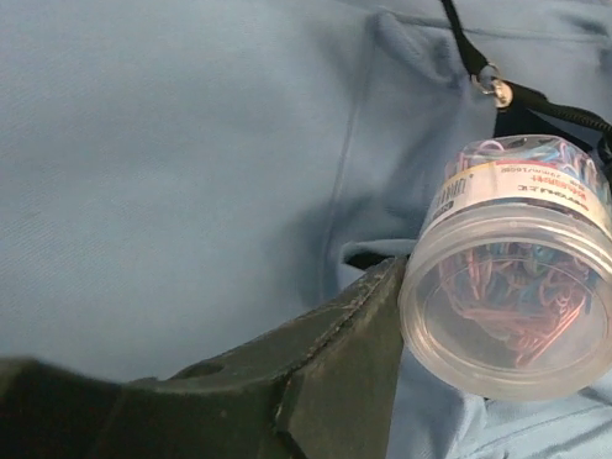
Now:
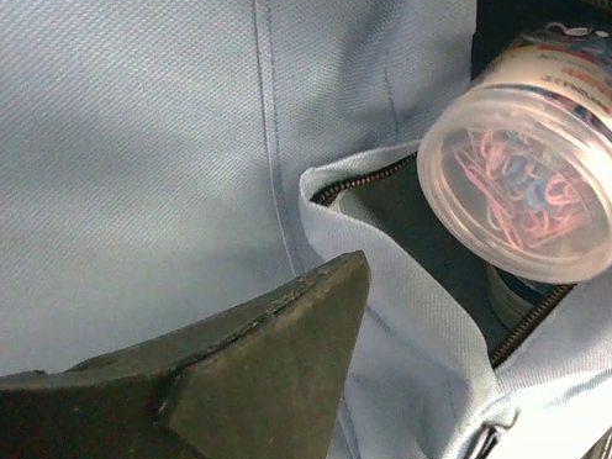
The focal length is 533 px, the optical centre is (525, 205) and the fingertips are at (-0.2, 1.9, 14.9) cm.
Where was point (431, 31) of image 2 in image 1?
[464, 143]
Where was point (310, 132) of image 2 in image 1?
[358, 218]
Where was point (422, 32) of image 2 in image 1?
[459, 145]
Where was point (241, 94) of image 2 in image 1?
[322, 186]
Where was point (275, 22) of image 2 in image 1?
[361, 137]
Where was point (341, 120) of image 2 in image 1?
[383, 213]
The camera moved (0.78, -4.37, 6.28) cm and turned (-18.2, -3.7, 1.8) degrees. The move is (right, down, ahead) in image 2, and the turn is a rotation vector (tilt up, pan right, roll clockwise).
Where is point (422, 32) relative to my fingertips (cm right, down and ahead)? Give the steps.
Match in image 1: (459, 145)
Lens distortion: small
Corrected for the turn = (459, 145) rotated by (18.2, 3.7, -1.8) degrees = (485, -36)
Disparity in y = -36 - 32 = -68 px
Pixels from centre = -36 - 205 = -241 px
Depth = (focal length * move down - pixels from centre * move ahead) / disparity = (533 * (-4.37) - (-241) * 6.28) / (-68) = (-2329.21 - (-1513.48)) / (-68) = -815.73 / (-68) = 12.0 cm
Right of the camera = (x - centre x) * depth / focal length = (422 - 525) * 12.0 / 533 = -2.3 cm
Down from the camera = (y - centre y) * depth / focal length = (32 - 205) * 12.0 / 533 = -3.9 cm
From the fingertips = (right, down, depth) - fingertips = (-2.3, -3.9, 12.0) - (-0.2, 1.9, 14.9) = (-2.1, -5.8, -2.9) cm
Between the fingers? no
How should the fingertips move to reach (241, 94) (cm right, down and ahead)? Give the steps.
Match in image 1: (322, 186)
Lens distortion: small
Corrected for the turn = (322, 186) rotated by (18.2, 3.7, -1.8) degrees = (346, 17)
Disparity in x = 346 - 241 = 105 px
Pixels from centre = 346 - 525 = -179 px
Depth = (focal length * move right - pixels from centre * move ahead) / disparity = (533 * 0.78 - (-179) * 6.28) / 105 = (415.74 - (-1124.12)) / 105 = 1539.86 / 105 = 14.7 cm
Right of the camera = (x - centre x) * depth / focal length = (241 - 525) * 14.7 / 533 = -7.8 cm
Down from the camera = (y - centre y) * depth / focal length = (94 - 205) * 14.7 / 533 = -3.1 cm
From the fingertips = (right, down, depth) - fingertips = (-7.8, -3.1, 14.7) - (-0.2, 1.9, 14.9) = (-7.6, -5.0, -0.2) cm
Between the fingers? no
